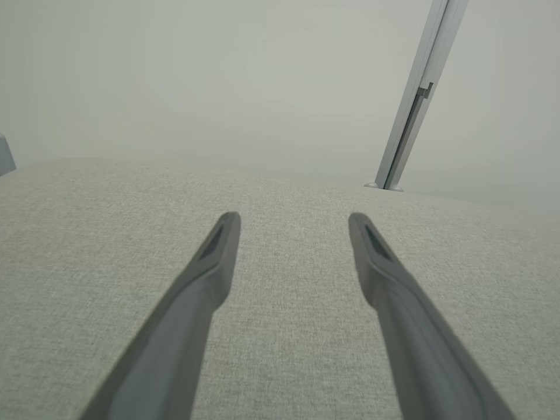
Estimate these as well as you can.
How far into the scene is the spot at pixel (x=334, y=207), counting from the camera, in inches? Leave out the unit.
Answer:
14
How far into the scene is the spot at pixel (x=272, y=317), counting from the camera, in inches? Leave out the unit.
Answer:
8
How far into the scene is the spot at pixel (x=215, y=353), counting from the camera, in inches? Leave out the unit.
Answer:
8
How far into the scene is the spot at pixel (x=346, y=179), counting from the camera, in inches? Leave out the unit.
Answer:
29
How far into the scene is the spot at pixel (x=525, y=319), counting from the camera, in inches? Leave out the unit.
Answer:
9
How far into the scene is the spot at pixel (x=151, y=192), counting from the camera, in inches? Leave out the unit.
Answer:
14
